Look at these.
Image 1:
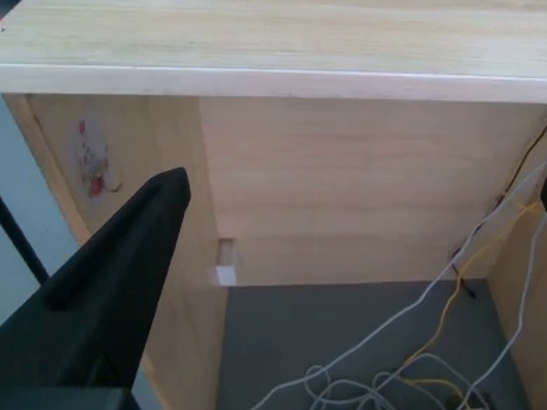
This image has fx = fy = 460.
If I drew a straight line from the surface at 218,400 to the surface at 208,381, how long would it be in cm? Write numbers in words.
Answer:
fourteen centimetres
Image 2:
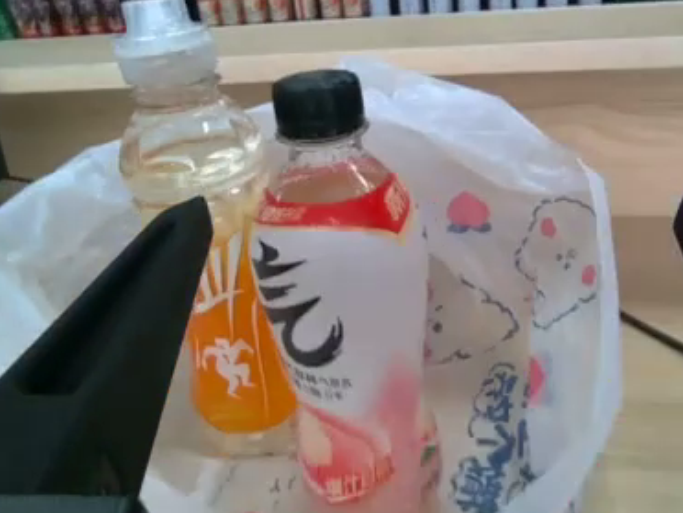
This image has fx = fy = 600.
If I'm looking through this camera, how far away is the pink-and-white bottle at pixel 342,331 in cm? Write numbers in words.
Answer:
twenty centimetres
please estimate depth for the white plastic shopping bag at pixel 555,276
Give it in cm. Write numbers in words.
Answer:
thirty centimetres
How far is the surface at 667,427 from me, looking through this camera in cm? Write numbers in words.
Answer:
thirty-one centimetres
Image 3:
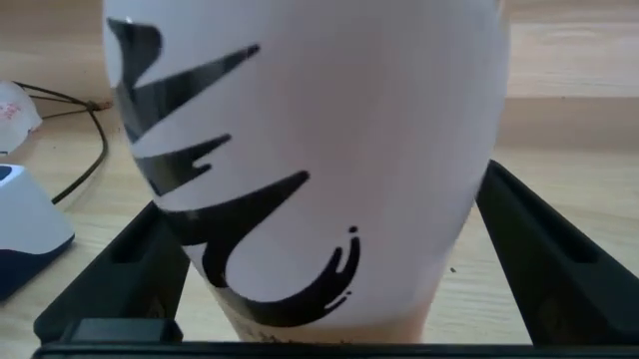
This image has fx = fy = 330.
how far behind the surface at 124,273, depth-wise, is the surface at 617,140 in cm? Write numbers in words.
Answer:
twenty-two centimetres
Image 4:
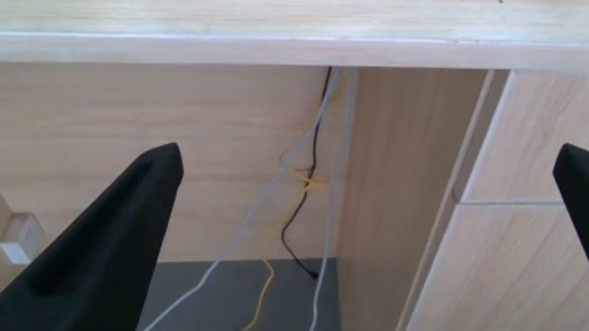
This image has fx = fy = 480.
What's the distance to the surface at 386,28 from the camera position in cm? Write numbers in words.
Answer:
twenty-nine centimetres
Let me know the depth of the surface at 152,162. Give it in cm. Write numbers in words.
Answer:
twelve centimetres
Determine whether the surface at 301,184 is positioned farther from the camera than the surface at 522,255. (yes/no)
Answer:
yes
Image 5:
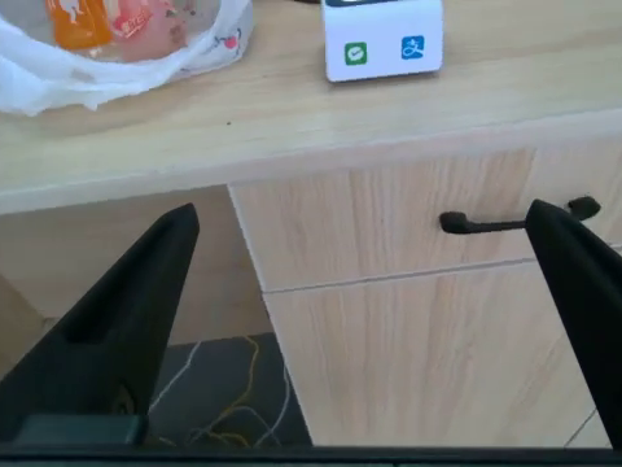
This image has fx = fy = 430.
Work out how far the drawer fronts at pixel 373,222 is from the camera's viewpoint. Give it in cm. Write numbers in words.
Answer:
thirty-six centimetres
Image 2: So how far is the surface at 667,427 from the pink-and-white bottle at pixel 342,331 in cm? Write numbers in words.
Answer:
twenty-two centimetres
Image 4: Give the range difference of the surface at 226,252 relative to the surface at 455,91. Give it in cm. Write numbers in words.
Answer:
eighty-five centimetres
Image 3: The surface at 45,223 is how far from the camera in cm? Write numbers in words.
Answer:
twenty-three centimetres
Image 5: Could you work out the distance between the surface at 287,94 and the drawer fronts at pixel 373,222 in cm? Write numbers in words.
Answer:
thirteen centimetres
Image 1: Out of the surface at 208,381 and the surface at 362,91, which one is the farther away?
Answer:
the surface at 208,381
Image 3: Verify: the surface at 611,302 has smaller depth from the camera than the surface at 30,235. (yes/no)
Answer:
yes
